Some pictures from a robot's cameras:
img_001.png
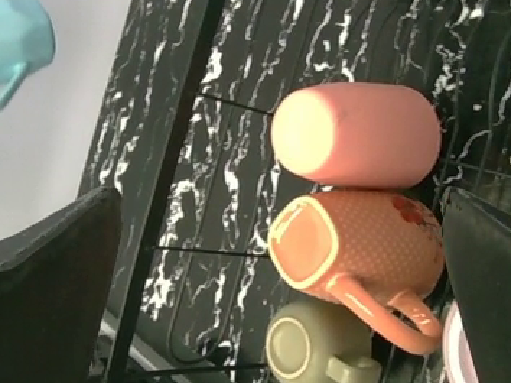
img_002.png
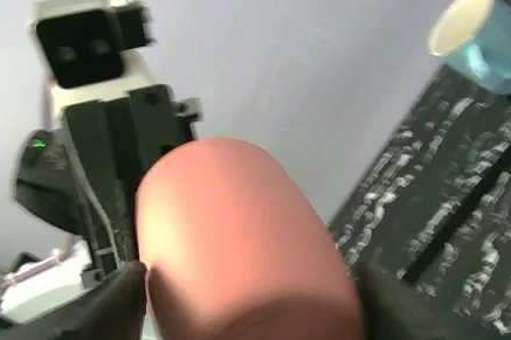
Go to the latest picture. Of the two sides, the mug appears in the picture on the right.
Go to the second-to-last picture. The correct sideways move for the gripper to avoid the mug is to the left.
